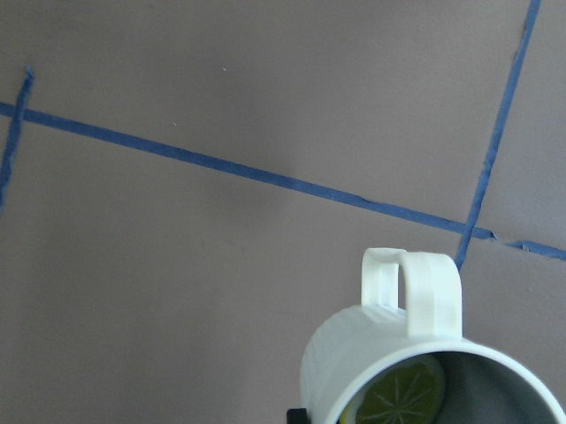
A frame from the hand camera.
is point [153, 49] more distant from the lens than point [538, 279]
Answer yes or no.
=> no
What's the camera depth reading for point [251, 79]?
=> 343 mm
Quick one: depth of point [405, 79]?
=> 360 mm
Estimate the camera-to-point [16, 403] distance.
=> 348 mm
